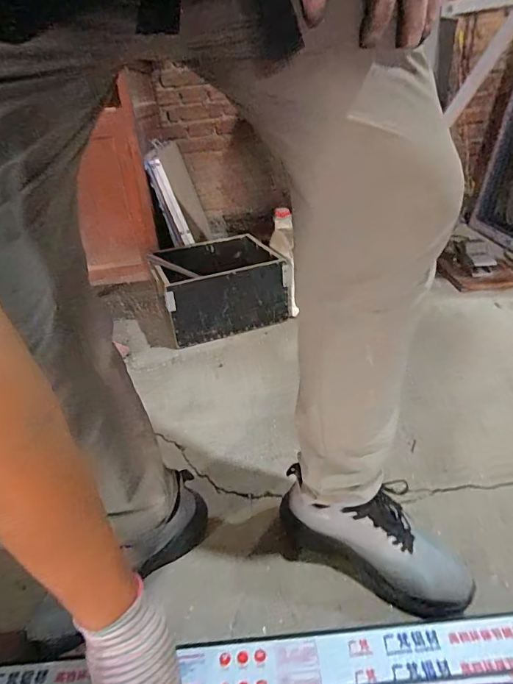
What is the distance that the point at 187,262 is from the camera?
144.0 centimetres

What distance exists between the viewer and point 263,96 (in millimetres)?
415

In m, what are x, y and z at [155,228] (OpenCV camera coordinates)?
(-0.332, -0.373, 1.416)

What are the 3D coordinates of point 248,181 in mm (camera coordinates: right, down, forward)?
(-42, -796, 2134)

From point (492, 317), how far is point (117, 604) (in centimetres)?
127.7

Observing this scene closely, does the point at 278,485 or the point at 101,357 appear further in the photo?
the point at 278,485

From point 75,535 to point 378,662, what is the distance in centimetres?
35.6

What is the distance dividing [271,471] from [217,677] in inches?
15.07

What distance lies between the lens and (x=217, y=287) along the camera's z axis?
1.245 metres

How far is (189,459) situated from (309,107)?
0.669m

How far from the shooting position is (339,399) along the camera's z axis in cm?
53.3

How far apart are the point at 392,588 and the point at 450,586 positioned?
7.4 cm

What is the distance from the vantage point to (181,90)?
1917 millimetres

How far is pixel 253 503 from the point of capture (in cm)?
76.6

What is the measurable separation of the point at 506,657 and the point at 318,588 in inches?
9.41

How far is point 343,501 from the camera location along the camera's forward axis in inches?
23.12

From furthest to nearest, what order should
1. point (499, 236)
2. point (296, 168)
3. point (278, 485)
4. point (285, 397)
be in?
1. point (499, 236)
2. point (285, 397)
3. point (278, 485)
4. point (296, 168)

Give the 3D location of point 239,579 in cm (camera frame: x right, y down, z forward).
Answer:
(-2.5, 35.6, 64.4)

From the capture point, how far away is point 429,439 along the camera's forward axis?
85.3 cm

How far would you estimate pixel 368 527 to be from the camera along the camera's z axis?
0.595 meters

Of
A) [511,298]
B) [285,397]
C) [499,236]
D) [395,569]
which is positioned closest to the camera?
[395,569]

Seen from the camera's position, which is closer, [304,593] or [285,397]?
[304,593]

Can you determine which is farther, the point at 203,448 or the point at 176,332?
the point at 176,332
